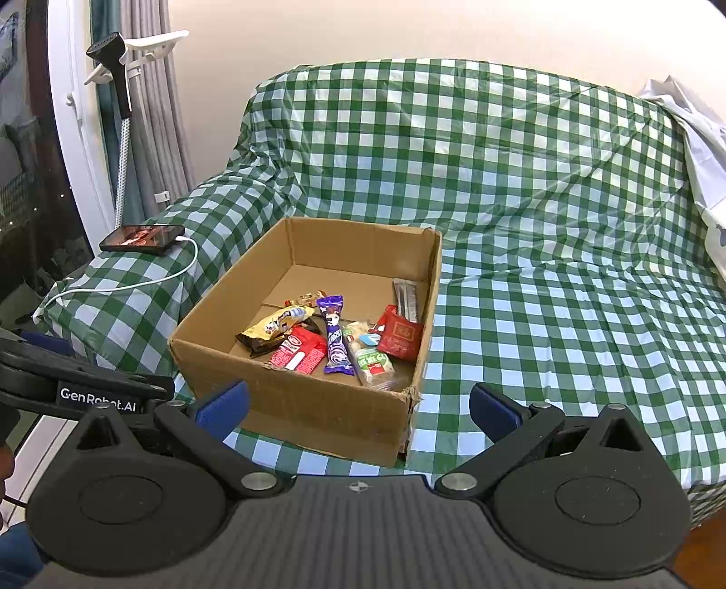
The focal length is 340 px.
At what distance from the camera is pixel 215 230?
58.4 centimetres

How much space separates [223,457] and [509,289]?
0.64m

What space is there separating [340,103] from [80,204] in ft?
3.15

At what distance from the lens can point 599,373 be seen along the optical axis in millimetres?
426

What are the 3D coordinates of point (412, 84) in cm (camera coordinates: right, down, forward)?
(12.6, -51.9, 68.3)

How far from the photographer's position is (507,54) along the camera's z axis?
673 millimetres

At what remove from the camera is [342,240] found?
0.60 m

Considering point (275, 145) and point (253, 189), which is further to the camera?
point (275, 145)

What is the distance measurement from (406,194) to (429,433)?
57.3cm

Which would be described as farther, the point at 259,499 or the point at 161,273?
the point at 161,273

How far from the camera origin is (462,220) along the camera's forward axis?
720mm

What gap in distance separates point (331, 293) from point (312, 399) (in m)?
0.28

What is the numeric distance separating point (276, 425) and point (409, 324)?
222mm

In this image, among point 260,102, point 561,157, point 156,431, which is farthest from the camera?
point 260,102

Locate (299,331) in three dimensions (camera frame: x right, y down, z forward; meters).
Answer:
(-0.086, 0.042, 0.480)

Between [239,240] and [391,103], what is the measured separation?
478 millimetres

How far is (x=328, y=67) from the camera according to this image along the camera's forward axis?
0.71m

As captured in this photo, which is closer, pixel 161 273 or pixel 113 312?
pixel 113 312

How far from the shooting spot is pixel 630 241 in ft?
2.15

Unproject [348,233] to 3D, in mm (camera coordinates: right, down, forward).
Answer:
(-19, -121, 587)

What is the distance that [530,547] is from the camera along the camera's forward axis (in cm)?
3.6

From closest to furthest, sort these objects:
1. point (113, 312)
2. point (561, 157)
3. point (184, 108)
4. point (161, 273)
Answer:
1. point (113, 312)
2. point (161, 273)
3. point (561, 157)
4. point (184, 108)

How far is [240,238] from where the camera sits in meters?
0.65
